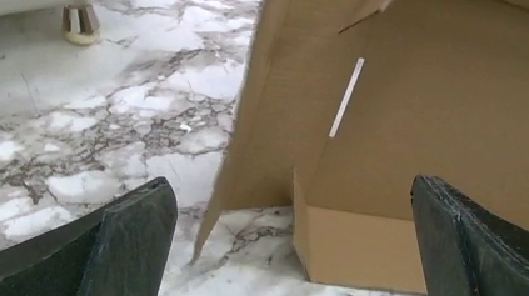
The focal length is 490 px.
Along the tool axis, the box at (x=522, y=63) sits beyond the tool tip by 15.9 centimeters.
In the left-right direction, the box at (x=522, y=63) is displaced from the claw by 14.6 centimeters to the right.
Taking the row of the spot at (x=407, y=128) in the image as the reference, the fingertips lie below it.
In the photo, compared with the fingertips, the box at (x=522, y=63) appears higher.
